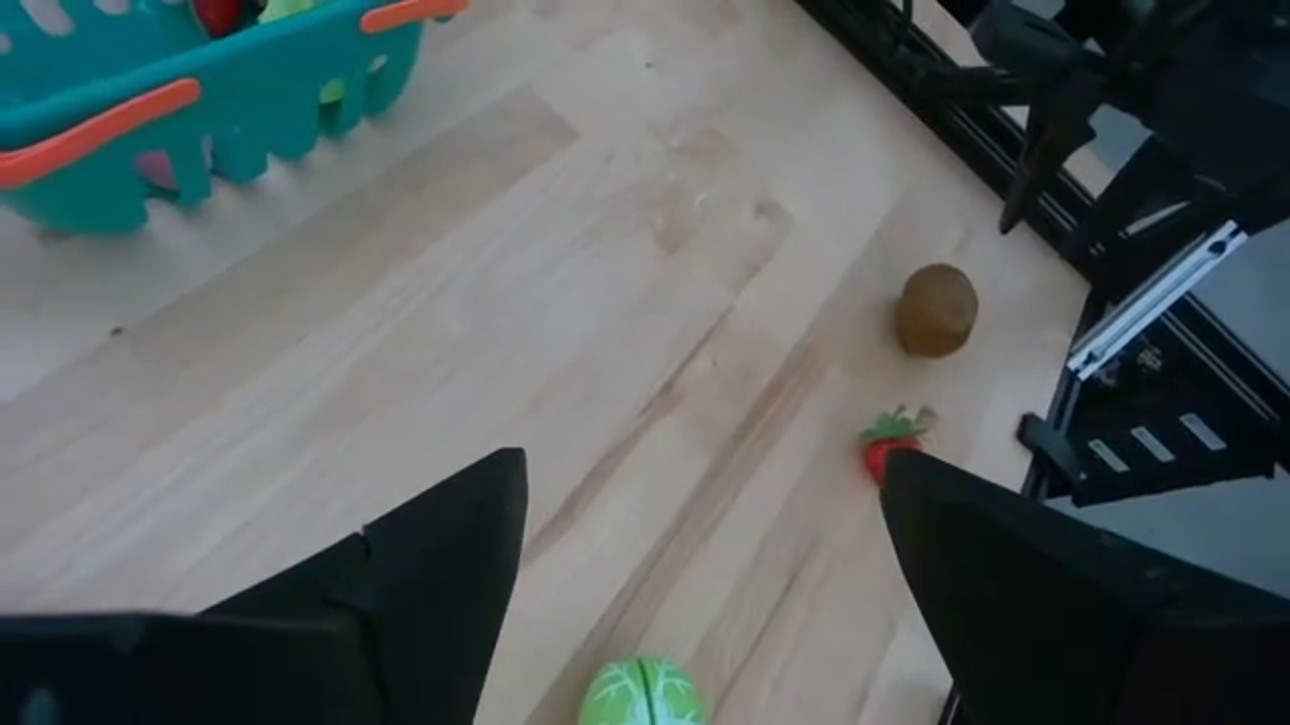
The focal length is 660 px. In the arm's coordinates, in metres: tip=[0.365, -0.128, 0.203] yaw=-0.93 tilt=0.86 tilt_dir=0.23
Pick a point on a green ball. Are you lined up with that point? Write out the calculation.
Green ball: pixel (641, 693)
Spot straight below the gripper: (472, 592)
Offset right in the picture ≈ 0.063 m
Offset up in the picture ≈ -0.039 m
Picture right, in the arm's axes = (cos(yaw), sin(yaw)) = (cos(-0.93), sin(-0.93)) = (0.598, -0.802)
Picture up, in the arm's axes = (-sin(yaw), cos(yaw)) = (0.802, 0.598)
Move = offset right × picture right + offset up × picture up = 0.063 × (0.598, -0.802) + (-0.039) × (0.802, 0.598) = (0.006, -0.074) m
Goal = tip + move = (0.365, -0.128) + (0.006, -0.074) = (0.371, -0.202) m
Distance to move = √(0.006² + (-0.074)²) = 0.074 m
Lined up (within 0.02 m)? 0.074 ≥ 0.02, so no
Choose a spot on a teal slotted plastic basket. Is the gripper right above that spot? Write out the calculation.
Teal slotted plastic basket: pixel (123, 89)
Spot straight below the gripper: (472, 592)
Offset right in the picture ≈ -0.145 m
Offset up in the picture ≈ 0.139 m
Picture right, in the arm's axes = (cos(yaw), sin(yaw)) = (cos(-0.93), sin(-0.93)) = (0.598, -0.802)
Picture up, in the arm's axes = (-sin(yaw), cos(yaw)) = (0.802, 0.598)
Move = offset right × picture right + offset up × picture up = -0.145 × (0.598, -0.802) + 0.139 × (0.802, 0.598) = (0.025, 0.199) m
Goal = tip + move = (0.365, -0.128) + (0.025, 0.199) = (0.390, 0.071) m
Distance to move = √(0.025² + 0.199²) = 0.201 m
Lined up (within 0.02 m)? 0.201 ≥ 0.02, so no
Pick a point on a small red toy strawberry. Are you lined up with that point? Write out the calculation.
Small red toy strawberry: pixel (893, 433)
Spot straight below the gripper: (472, 592)
Offset right in the picture ≈ 0.234 m
Offset up in the picture ≈ 0.098 m
Picture right, in the arm's axes = (cos(yaw), sin(yaw)) = (cos(-0.93), sin(-0.93)) = (0.598, -0.802)
Picture up, in the arm's axes = (-sin(yaw), cos(yaw)) = (0.802, 0.598)
Move = offset right × picture right + offset up × picture up = 0.234 × (0.598, -0.802) + 0.098 × (0.802, 0.598) = (0.219, -0.129) m
Goal = tip + move = (0.365, -0.128) + (0.219, -0.129) = (0.584, -0.257) m
Distance to move = √(0.219² + (-0.129)²) = 0.254 m
Lined up (within 0.02 m)? 0.254 ≥ 0.02, so no
